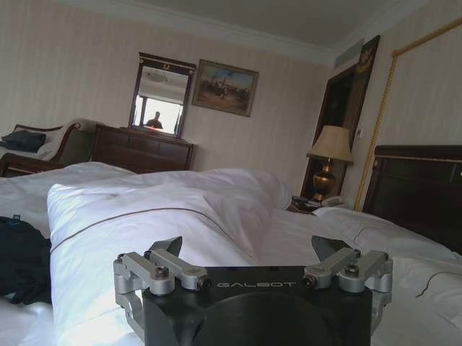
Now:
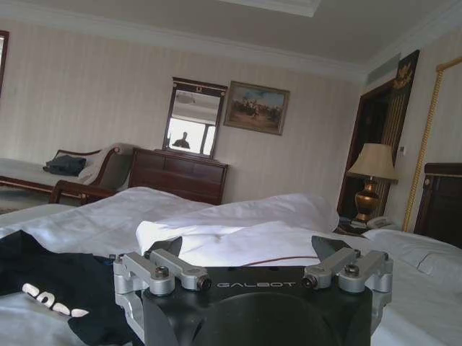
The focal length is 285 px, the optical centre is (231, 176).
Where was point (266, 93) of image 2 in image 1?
[235, 73]
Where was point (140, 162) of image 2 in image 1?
[103, 140]
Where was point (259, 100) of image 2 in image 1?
[228, 80]
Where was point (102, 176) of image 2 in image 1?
[61, 153]
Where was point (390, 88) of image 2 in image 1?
[353, 72]
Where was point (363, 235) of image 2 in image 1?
[313, 213]
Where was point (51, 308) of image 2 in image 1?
out of view
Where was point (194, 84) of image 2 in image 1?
[162, 61]
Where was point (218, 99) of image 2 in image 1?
[186, 77]
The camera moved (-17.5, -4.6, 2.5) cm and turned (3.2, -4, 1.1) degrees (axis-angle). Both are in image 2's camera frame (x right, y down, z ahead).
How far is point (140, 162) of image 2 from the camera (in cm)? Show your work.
Match in image 1: (103, 140)
Lens distortion: small
Without the rotation = (103, 140) rotated by (-3.2, 4, -1.1) degrees = (126, 159)
Disparity in x = 126 - 140 = -14 px
Pixels from centre = 126 - 231 = -105 px
Depth = (focal length * move right - pixels from centre * move ahead) / disparity = (285 * (-17.5) - (-105) * 2.5) / (-14) = (-4987.5 - (-262.5)) / (-14) = -4725 / (-14) = 337.5 cm
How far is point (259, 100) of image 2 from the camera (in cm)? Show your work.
Match in image 1: (228, 80)
Lens distortion: small
Without the rotation = (228, 80) rotated by (-3.2, 4, -1.1) degrees = (246, 97)
Disparity in x = 246 - 259 = -13 px
Pixels from centre = 246 - 231 = 15 px
Depth = (focal length * move right - pixels from centre * move ahead) / disparity = (285 * (-17.5) - 15 * 2.5) / (-13) = (-4987.5 - 37.5) / (-13) = -5025 / (-13) = 386.5 cm
